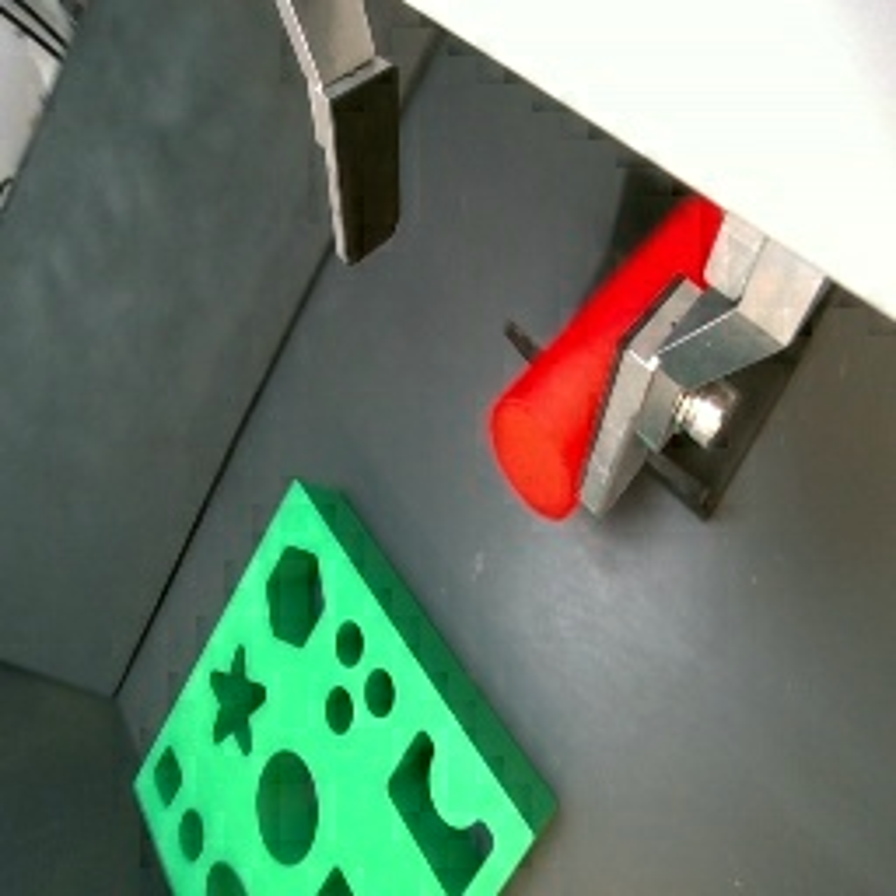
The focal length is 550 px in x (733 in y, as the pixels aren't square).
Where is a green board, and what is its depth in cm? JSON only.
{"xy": [323, 740], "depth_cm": 34.9}
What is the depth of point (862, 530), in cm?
27.6
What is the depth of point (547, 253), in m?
0.38
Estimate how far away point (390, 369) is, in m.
0.42
